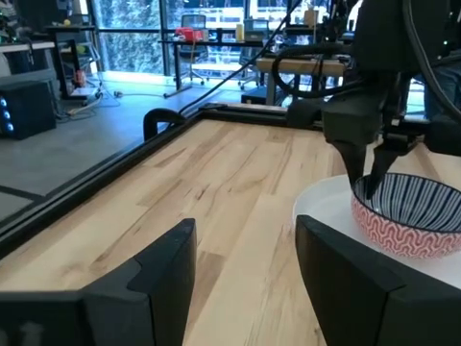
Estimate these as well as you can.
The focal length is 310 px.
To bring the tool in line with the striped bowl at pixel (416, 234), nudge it right.
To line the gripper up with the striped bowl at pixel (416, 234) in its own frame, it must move 8.6 centimetres down.
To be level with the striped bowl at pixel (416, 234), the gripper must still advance 14.5 centimetres.
